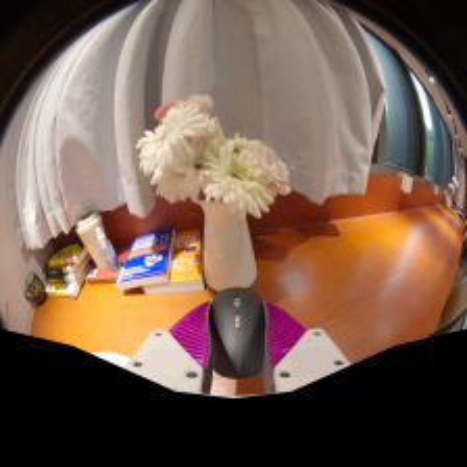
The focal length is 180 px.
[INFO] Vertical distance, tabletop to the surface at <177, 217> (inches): 3
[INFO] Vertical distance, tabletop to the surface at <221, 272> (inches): 2
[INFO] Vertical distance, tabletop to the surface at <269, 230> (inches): 0
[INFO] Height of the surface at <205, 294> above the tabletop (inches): 0
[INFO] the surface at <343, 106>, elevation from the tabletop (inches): 17
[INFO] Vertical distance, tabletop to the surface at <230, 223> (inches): 7
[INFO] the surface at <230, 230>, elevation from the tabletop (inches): 6
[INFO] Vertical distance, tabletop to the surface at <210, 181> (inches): 10
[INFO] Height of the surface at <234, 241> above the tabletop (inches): 5
